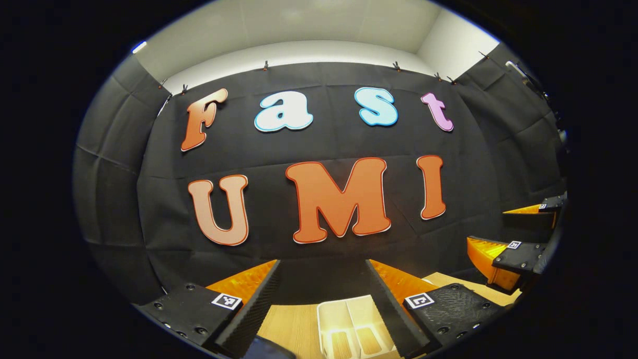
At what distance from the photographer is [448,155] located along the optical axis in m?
0.524

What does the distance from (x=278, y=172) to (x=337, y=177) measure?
173 millimetres

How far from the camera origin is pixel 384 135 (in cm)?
51.9

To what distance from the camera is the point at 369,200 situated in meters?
0.483

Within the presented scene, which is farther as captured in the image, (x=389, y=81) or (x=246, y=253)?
(x=389, y=81)

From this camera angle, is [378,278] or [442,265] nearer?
[378,278]

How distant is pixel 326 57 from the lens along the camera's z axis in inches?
22.30

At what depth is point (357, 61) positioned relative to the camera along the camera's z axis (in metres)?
0.567

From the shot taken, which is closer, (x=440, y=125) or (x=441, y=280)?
(x=441, y=280)

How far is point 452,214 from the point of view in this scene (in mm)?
482

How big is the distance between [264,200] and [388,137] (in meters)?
0.465

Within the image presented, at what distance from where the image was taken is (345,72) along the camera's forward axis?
1.803 feet

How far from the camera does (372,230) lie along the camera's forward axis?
466 millimetres

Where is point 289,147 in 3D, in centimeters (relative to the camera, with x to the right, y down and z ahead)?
(-8.9, -10.8, 48.9)

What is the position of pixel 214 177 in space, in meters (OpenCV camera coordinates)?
(-0.342, -0.008, 0.469)

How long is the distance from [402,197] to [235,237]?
547mm

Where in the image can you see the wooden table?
(293, 324)

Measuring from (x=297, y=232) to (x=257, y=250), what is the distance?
0.150 m

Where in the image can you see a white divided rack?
(353, 329)
